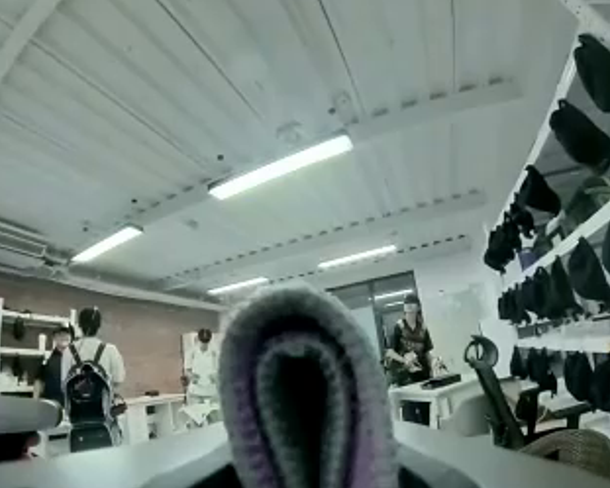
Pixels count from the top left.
[INFO] more distant: the point at (x=161, y=44) or the point at (x=558, y=389): the point at (x=161, y=44)
[INFO] the point at (x=259, y=55) distance from lens: 1.70m
[INFO] the point at (x=134, y=157) distance from viewpoint: 2.37m
[INFO] the point at (x=240, y=0)-the point at (x=204, y=418) closer to camera: the point at (x=240, y=0)
[INFO] the point at (x=57, y=171) camera depth: 2.27m
[INFO] distance from the point at (x=161, y=44) to the point at (x=259, y=55): 0.60m
